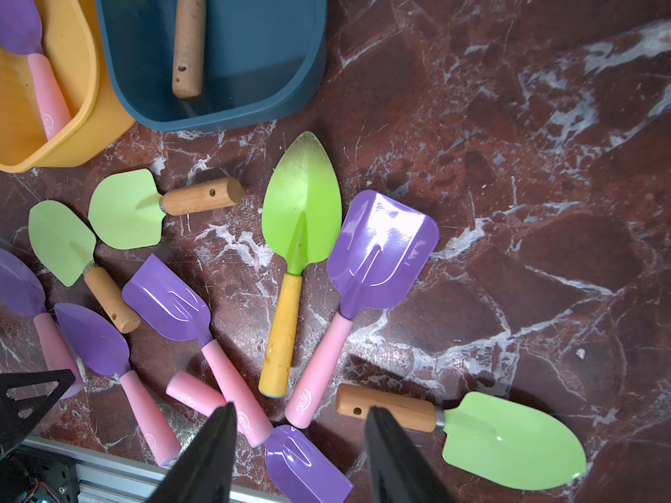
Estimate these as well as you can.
How much farther than pixel column 528, row 186 is pixel column 276, row 429 from the camera? In cm, please. No need to be exact. Number only.
Answer:
5
What's the depth of pixel column 542, row 152 in this frame? In cm, please. No need to be exact. Number only.
Answer:
23
What's the distance between pixel column 276, row 429 and pixel column 430, row 336? In cm, please. No need to be exact. Number only.
Answer:
17
What's the distance to pixel column 430, row 336 from the camera position? In cm, please. No need to be exact. Number only.
Answer:
26
please estimate depth for pixel column 335, row 393
In cm, please. No need to be exact. Number only.
Answer:
28
